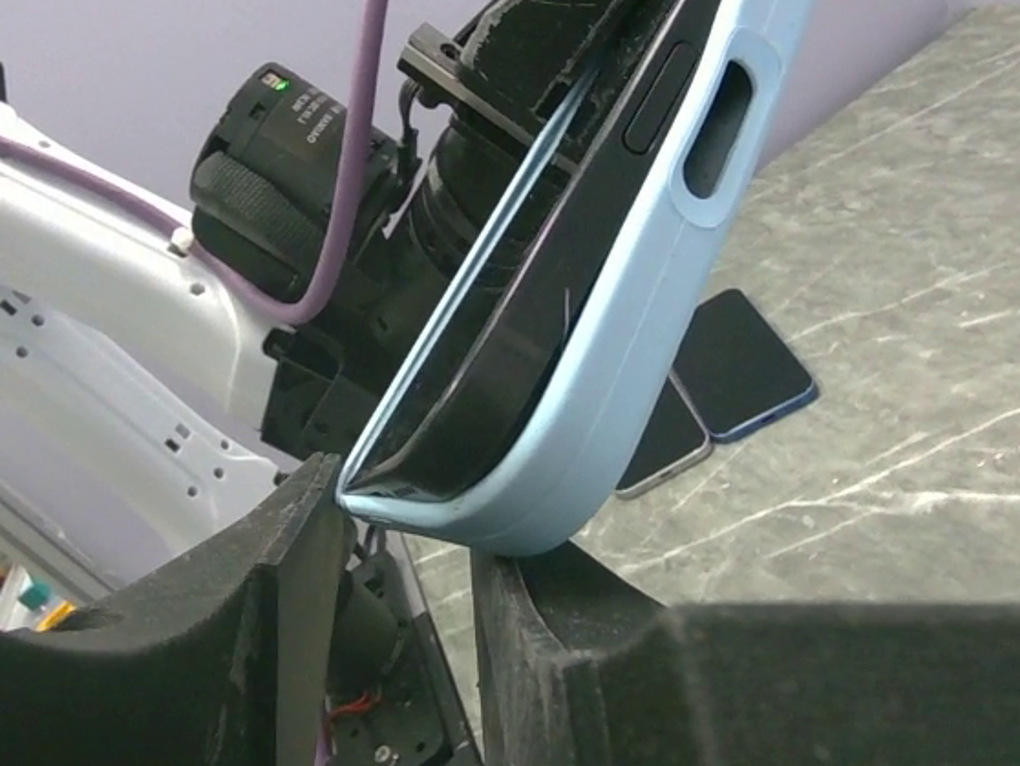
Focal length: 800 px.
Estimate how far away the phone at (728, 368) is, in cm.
51.9
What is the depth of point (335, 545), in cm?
12.9
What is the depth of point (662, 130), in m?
0.089
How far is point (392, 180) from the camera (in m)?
0.258
